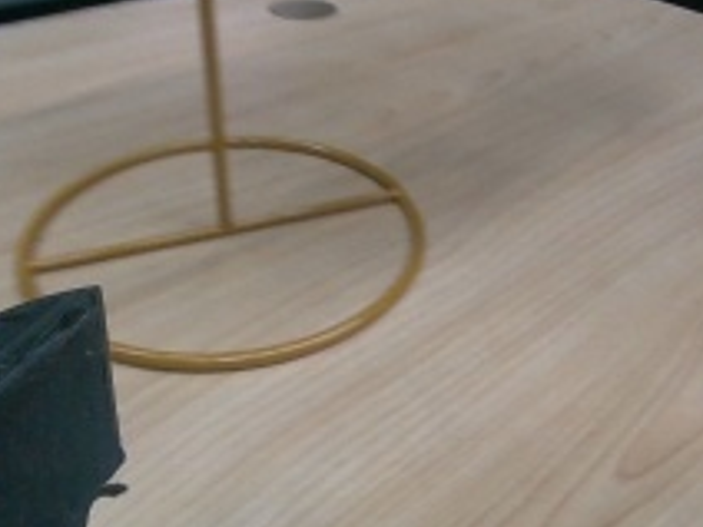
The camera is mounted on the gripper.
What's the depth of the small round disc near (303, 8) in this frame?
54.0 centimeters
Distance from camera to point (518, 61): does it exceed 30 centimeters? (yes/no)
yes
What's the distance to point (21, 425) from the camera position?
7.1 centimeters
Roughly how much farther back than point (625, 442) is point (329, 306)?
5.1 centimeters
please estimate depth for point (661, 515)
19.2 centimeters
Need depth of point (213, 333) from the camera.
25.3 centimeters
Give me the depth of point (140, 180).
33.5 centimeters
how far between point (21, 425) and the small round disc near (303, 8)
51.0 centimeters
